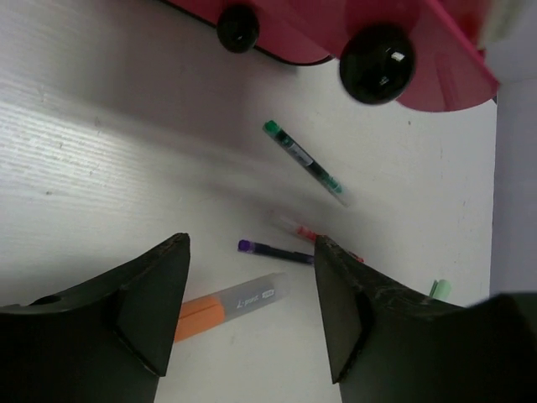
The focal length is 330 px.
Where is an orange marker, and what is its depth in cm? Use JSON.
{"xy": [227, 303], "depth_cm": 25.1}
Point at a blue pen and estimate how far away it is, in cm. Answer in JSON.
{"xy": [273, 250], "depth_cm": 28.9}
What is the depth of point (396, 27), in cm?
12.7
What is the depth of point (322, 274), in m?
0.129
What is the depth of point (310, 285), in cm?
32.8
